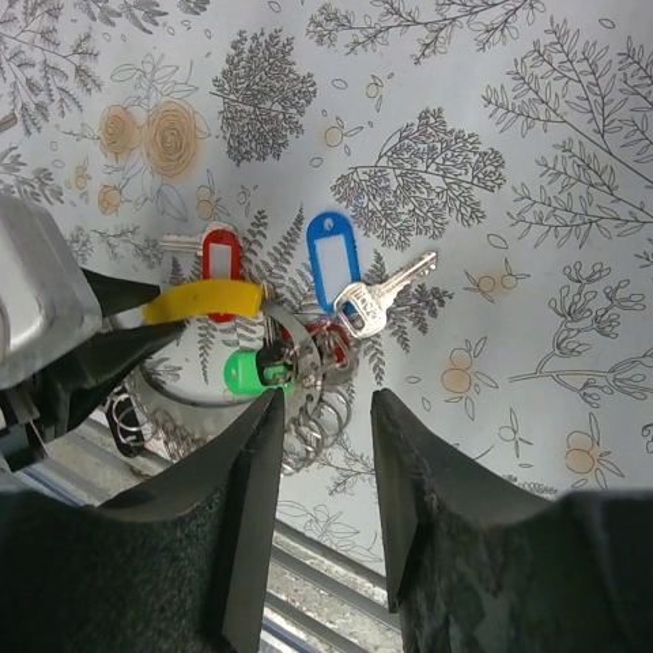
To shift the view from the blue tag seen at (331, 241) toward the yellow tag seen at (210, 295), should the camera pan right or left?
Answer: Left
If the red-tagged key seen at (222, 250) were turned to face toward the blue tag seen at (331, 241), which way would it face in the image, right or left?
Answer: Right
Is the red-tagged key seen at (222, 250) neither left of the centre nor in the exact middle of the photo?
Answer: No
